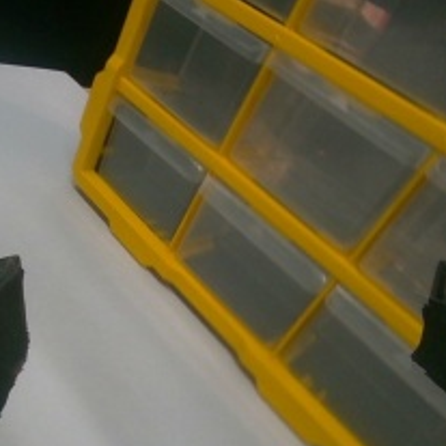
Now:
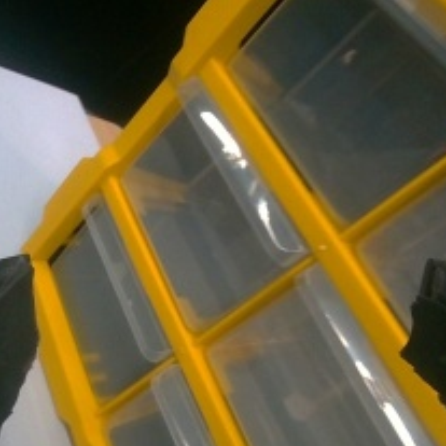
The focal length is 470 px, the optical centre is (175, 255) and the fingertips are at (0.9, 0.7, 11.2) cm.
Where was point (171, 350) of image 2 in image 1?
[202, 165]
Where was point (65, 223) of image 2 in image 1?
[100, 127]
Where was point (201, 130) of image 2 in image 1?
[176, 5]
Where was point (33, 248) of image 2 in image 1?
[80, 163]
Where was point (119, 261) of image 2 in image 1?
[148, 131]
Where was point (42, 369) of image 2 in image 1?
[115, 239]
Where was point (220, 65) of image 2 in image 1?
out of view
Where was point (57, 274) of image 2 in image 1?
[106, 177]
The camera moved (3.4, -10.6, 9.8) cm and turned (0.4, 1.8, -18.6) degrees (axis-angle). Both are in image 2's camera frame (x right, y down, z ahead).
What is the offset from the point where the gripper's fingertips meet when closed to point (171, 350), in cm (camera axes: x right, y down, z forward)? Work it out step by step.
Match in image 1: (202, 165)
Lens distortion: small
Without the rotation = (202, 165) rotated by (-0.4, -1.8, 18.6) degrees = (214, 179)
Shift in y = 179 - 350 = -171 px
Pixels from centre = 179 - 255 = -76 px
Depth = (focal length × move down - pixels from centre × move ahead) / shift = (470 × (-10.6) - (-76) × 9.8) / (-171) = (-4982 - (-744.8)) / (-171) = -4237.2 / (-171) = 24.8 cm
Right of the camera = (x - centre x) × depth / focal length = (171 - 175) × 24.8 / 470 = -0.2 cm
Down from the camera = (y - centre y) × depth / focal length = (350 - 255) × 24.8 / 470 = 5.0 cm
Offset = (right, down, depth) - fingertips = (-0.2, 5.0, 24.8) - (0.9, 0.7, 11.2) = (-1.1, 4.3, 13.6) cm
Between the fingers? no
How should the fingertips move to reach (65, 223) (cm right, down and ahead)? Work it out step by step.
Match in image 1: (100, 127)
Lens distortion: small
Without the rotation = (100, 127) rotated by (-0.4, -1.8, 18.6) degrees = (130, 110)
Shift in y = 110 - 223 = -113 px
Pixels from centre = 110 - 255 = -145 px
Depth = (focal length × move down - pixels from centre × move ahead) / shift = (470 × (-10.6) - (-145) × 9.8) / (-113) = (-4982 - (-1421)) / (-113) = -3561 / (-113) = 31.5 cm
Right of the camera = (x - centre x) × depth / focal length = (65 - 175) × 31.5 / 470 = -7.4 cm
Down from the camera = (y - centre y) × depth / focal length = (223 - 255) × 31.5 / 470 = -2.1 cm
Offset = (right, down, depth) - fingertips = (-7.4, -2.1, 31.5) - (0.9, 0.7, 11.2) = (-8.3, -2.8, 20.3) cm
Between the fingers? no
